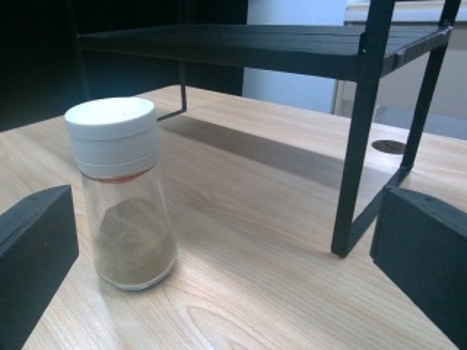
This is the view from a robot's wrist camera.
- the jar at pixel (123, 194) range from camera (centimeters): 20.5
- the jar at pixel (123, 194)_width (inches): 2.0
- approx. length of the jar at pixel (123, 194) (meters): 0.140
